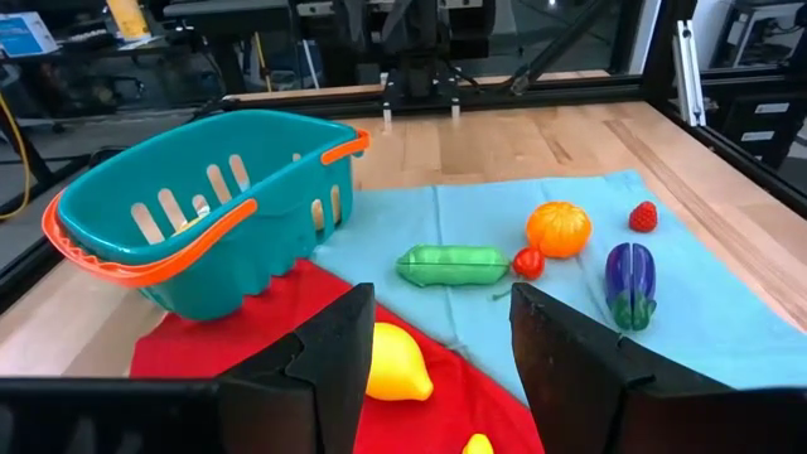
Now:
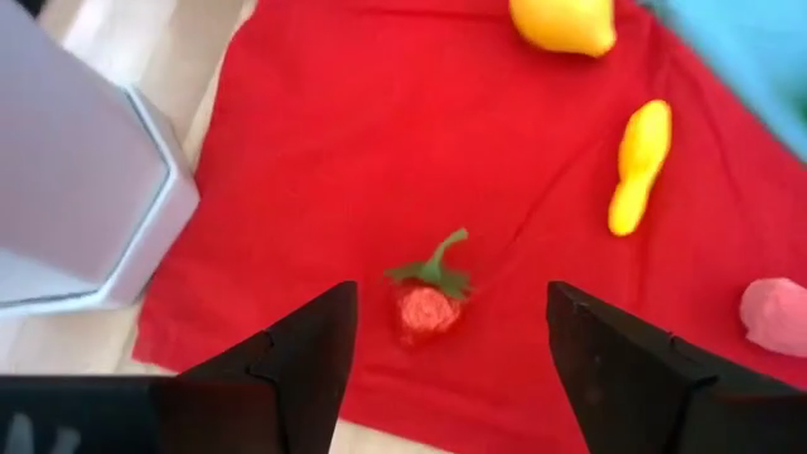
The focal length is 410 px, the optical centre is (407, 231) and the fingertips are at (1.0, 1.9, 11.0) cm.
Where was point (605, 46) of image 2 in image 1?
[427, 390]
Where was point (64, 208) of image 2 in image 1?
out of view
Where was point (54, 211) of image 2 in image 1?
out of view
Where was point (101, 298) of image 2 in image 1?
out of view
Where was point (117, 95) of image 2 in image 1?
out of view
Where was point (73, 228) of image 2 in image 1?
out of view
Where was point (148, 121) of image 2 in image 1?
out of view
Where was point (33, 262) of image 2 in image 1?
out of view
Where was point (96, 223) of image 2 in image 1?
out of view
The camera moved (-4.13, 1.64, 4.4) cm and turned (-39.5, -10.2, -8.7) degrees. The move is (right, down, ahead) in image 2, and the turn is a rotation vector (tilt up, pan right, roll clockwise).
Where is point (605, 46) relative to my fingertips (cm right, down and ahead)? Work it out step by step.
Match in image 1: (427, 390)
Lens distortion: small
Corrected for the turn = (427, 390) rotated by (39.5, 10.2, 8.7) degrees = (501, 103)
Shift in x = 501 - 605 = -104 px
Pixels from centre = 501 - 407 = 94 px
Depth = (focal length * move right - pixels from centre * move ahead) / shift = (410 * (-4.13) - 94 * 4.4) / (-104) = (-1693.3 - 413.6) / (-104) = -2106.9 / (-104) = 20.3 cm
Right of the camera ~ 9.9 cm
Down from the camera ~ -9.2 cm
Offset = (right, down, depth) - fingertips = (9.9, -9.2, 20.3) - (1.0, 1.9, 11.0) = (8.9, -11.1, 9.3) cm
Is that point where the fingertips would close? no
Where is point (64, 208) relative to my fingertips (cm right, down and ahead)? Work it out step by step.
Match in image 1: out of view, so can't triangulate
Depth by eye ~ 15.0 cm
Right of the camera ~ -12.7 cm
Down from the camera ~ -0.8 cm
Offset = (right, down, depth) - fingertips = (-12.7, -0.8, 15.0) - (1.0, 1.9, 11.0) = (-13.7, -2.7, 4.0) cm
Is that point where the fingertips would close? no
